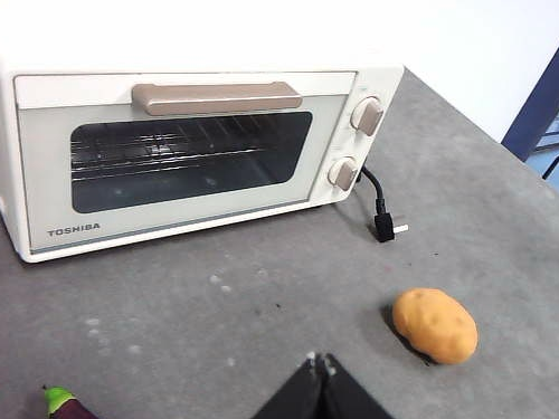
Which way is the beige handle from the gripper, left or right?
It's left for the beige handle.
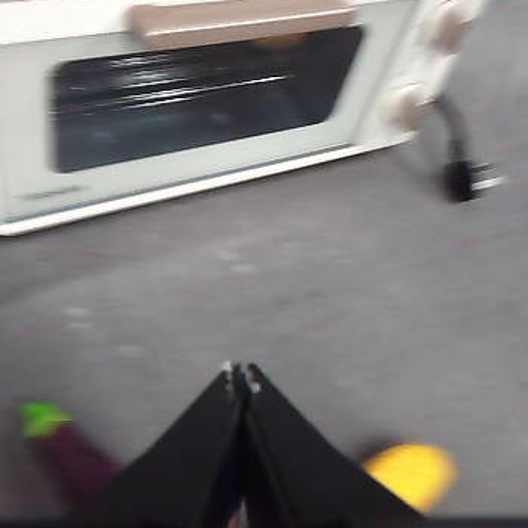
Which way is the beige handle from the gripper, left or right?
It's left for the beige handle.
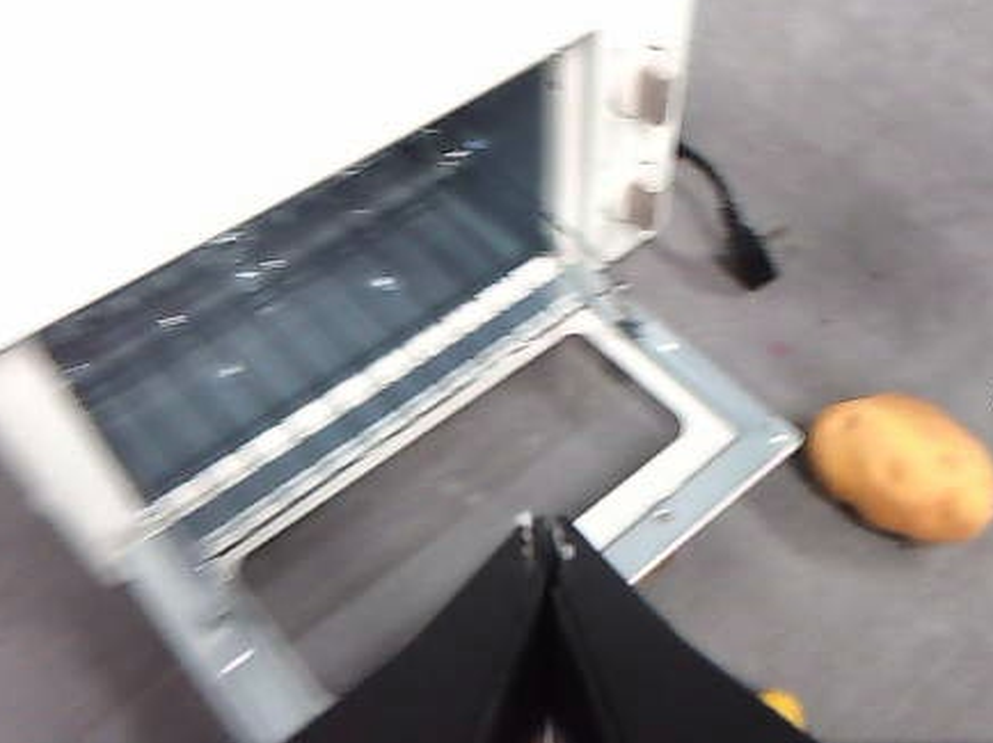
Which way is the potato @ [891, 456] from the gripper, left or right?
It's right for the potato @ [891, 456].
